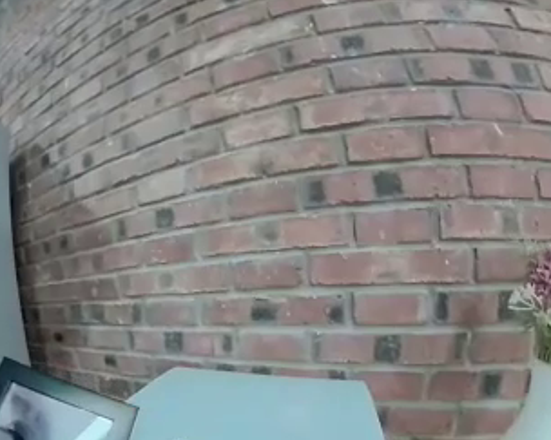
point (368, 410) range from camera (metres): 0.307
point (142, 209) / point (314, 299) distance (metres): 0.361
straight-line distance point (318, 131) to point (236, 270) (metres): 0.259
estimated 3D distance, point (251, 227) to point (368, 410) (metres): 0.318
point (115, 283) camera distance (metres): 0.499
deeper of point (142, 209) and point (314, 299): point (142, 209)
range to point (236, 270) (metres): 0.457
